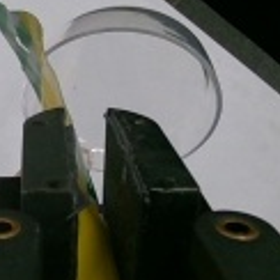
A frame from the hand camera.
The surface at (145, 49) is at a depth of 7.4 in.
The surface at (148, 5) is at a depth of 18.8 in.
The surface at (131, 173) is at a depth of 3.5 in.
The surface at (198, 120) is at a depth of 8.2 in.
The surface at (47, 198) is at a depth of 3.1 in.
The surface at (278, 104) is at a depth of 19.7 in.
